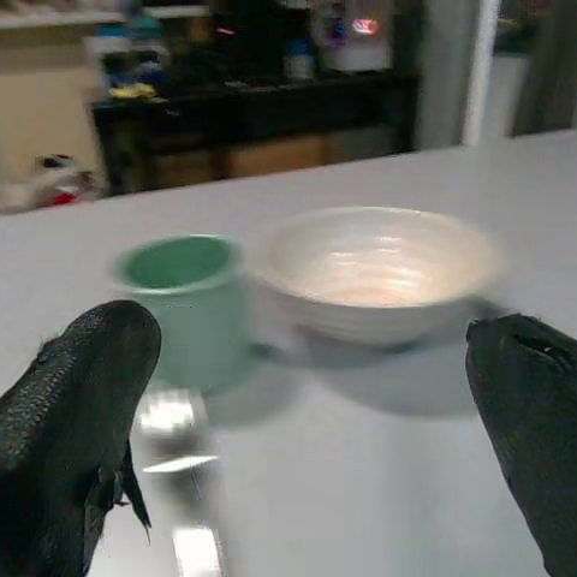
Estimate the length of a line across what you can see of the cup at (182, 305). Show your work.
Physical size ≈ 10.3 cm
Edge pixels: (175, 238), (191, 389)
Size in the image = √((191 - 175)² + (389 - 238)²) = 152 px
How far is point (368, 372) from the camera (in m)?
0.332
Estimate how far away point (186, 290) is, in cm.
27.7
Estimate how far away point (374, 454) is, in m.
0.272
